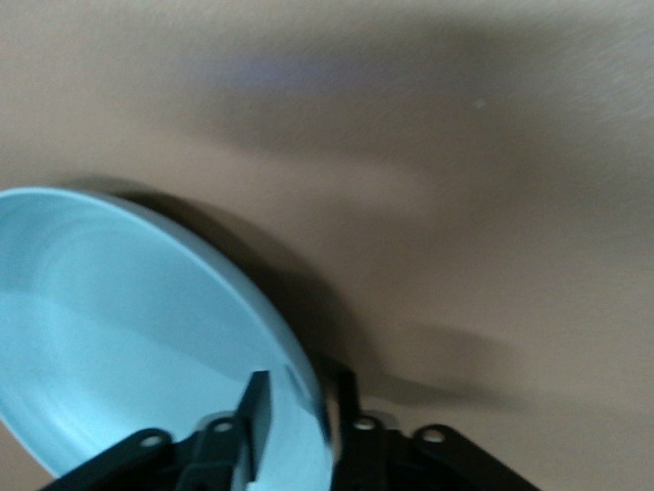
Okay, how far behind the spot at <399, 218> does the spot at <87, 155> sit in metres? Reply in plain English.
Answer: About 0.032m.
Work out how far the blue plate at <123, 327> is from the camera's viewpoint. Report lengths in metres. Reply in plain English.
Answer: Looks like 0.191m.
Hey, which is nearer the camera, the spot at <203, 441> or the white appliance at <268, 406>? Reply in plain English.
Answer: I can't tell, because I don't see any white appliance.
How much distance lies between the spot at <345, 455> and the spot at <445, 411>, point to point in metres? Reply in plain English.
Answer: Just about 0.070m.
